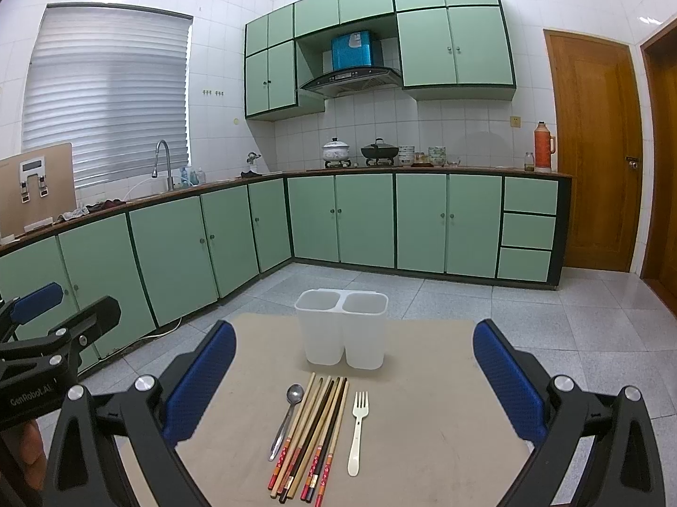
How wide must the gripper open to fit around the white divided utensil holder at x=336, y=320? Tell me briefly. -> It's about 0.140 meters across.
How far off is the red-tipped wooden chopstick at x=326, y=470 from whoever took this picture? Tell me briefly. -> It's about 0.265 meters away.
